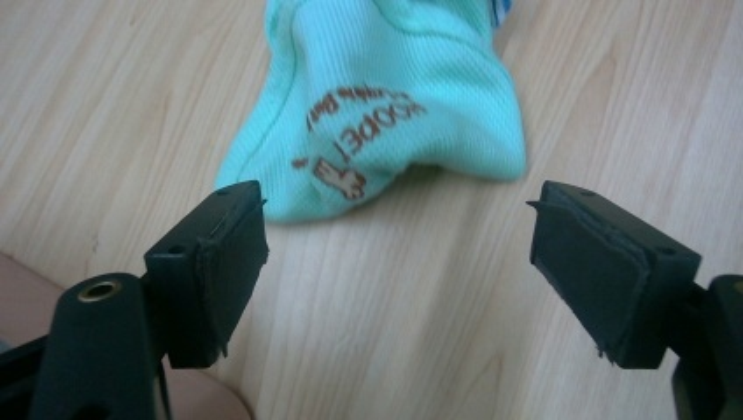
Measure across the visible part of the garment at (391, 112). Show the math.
Actual size ≈ 13.4 cm
Endpoints: (251, 112), (519, 112)
Size in the image = 519 − 251 = 268 px
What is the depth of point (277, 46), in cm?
19.2
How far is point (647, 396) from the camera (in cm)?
14.1
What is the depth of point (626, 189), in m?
0.158
